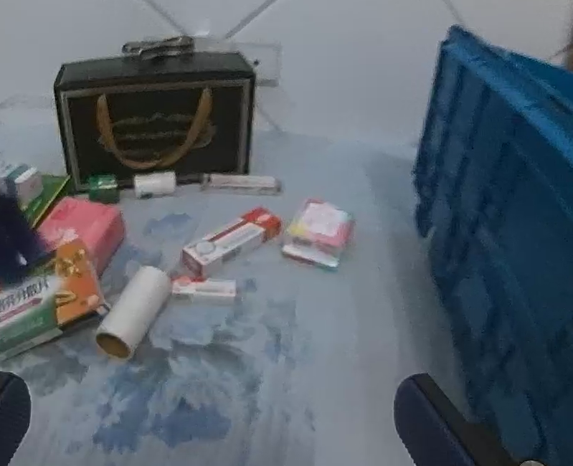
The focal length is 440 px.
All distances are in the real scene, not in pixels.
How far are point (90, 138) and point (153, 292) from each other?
10.20 inches

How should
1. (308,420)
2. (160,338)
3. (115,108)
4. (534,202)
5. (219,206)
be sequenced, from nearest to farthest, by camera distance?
(534,202), (308,420), (160,338), (115,108), (219,206)

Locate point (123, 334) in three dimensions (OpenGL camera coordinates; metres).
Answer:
(-0.149, -0.094, -0.382)

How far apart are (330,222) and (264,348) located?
0.595ft

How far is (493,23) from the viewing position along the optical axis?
2.326 ft

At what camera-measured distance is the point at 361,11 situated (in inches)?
27.42

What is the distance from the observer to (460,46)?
0.404 meters

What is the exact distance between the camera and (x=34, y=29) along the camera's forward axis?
0.649 m

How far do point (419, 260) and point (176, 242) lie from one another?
32.0cm

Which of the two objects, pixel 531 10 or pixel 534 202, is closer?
pixel 534 202

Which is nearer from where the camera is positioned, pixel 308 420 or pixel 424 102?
pixel 308 420

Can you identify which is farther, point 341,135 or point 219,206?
point 341,135

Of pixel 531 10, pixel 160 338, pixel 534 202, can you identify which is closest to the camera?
pixel 534 202

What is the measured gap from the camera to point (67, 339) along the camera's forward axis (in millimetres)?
406

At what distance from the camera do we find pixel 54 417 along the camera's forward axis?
337 millimetres

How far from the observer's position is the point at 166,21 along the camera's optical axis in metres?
0.680

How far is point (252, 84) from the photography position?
0.578 meters

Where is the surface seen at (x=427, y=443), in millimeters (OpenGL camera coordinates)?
(34, -47, -90)

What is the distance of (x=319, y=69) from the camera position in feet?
2.495

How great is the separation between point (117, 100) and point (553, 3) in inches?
32.52

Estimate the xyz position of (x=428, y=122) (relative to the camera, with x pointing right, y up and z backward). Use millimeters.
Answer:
(169, 127, -488)

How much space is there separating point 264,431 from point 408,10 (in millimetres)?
700

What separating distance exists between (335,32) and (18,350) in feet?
2.247
